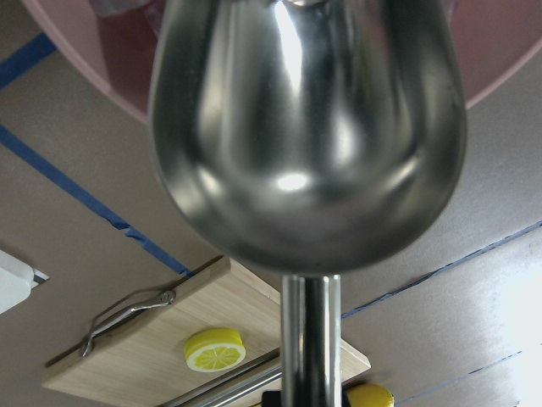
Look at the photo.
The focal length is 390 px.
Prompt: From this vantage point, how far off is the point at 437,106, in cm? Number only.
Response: 11.8

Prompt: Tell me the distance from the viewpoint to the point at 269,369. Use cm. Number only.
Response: 44.5

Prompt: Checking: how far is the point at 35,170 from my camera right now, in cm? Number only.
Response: 24.7

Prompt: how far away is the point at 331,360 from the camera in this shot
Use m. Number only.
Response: 0.097

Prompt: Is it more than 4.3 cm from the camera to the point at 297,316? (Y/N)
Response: Y.

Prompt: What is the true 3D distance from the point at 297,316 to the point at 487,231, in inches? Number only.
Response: 15.1

